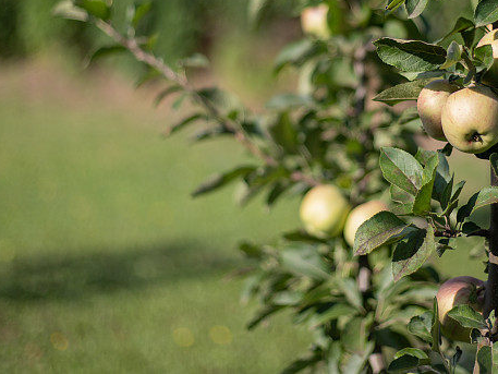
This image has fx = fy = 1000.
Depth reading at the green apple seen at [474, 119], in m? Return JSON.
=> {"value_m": 0.93}
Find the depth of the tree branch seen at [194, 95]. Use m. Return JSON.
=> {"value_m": 1.51}
